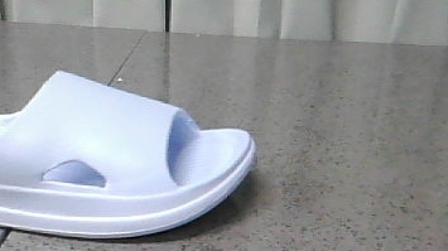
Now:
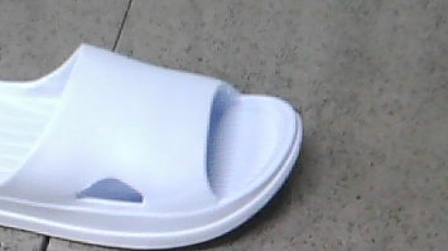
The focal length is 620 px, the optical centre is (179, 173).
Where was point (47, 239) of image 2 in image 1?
[7, 231]
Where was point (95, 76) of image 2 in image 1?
[68, 89]
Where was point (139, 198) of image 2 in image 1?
[102, 182]
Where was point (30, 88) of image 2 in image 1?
[5, 119]
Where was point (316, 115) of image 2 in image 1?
[269, 162]
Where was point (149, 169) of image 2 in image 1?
[112, 156]
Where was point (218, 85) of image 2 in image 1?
[179, 111]
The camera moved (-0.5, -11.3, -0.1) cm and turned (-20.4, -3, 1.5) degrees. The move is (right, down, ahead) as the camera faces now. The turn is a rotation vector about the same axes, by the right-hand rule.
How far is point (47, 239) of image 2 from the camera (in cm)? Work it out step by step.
Match in image 1: (7, 231)
Lens distortion: small
Without the rotation = (7, 231) rotated by (20.4, 3, -1.5) degrees = (36, 11)
Shift in y = 11 - 239 = -228 px
Pixels from centre = 11 - 173 = -162 px
Depth = (focal length * move down - pixels from centre * move ahead) / shift = (620 * (-11.3) - (-162) * (-0.1)) / (-228) = (-7006 - 16.2) / (-228) = -7022.2 / (-228) = 30.8 cm
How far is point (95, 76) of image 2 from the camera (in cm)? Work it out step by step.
Match in image 1: (68, 89)
Lens distortion: small
Without the rotation = (68, 89) rotated by (20.4, 3, -1.5) degrees = (85, -153)
Shift in y = -153 - 76 = -229 px
Pixels from centre = -153 - 173 = -326 px
Depth = (focal length * move down - pixels from centre * move ahead) / shift = (620 * (-11.3) - (-326) * (-0.1)) / (-229) = (-7006 - 32.6) / (-229) = -7038.6 / (-229) = 30.7 cm
